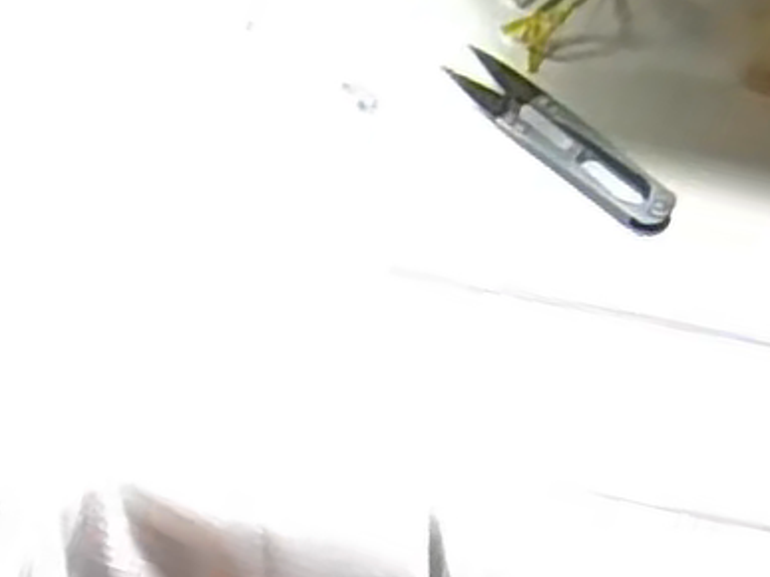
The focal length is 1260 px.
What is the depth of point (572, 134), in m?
0.43
